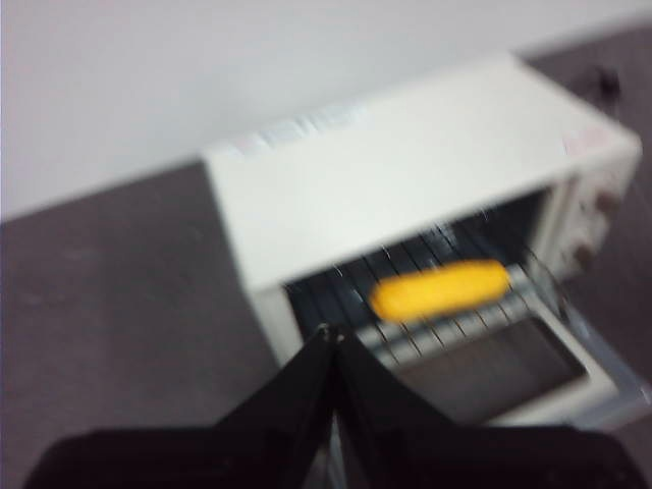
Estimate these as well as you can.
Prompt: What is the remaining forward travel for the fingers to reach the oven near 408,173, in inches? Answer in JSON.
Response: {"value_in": 11.6}

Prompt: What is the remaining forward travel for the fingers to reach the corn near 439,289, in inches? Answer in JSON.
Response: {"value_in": 12.0}

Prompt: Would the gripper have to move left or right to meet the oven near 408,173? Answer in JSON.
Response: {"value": "right"}

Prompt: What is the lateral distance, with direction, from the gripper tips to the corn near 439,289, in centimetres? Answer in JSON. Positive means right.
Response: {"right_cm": 10.2}

